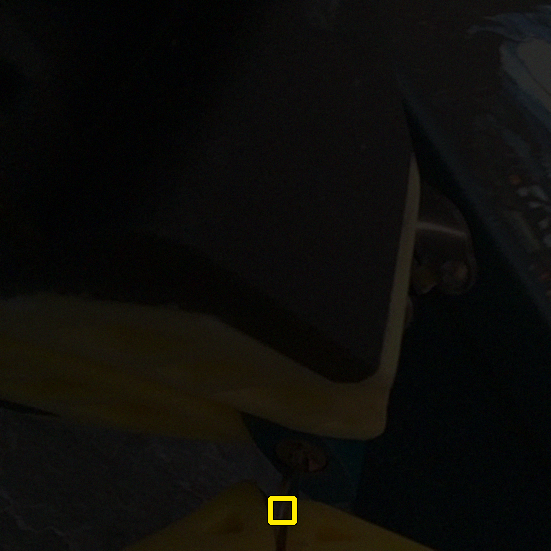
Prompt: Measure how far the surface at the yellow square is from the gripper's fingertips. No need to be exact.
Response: 1 cm.

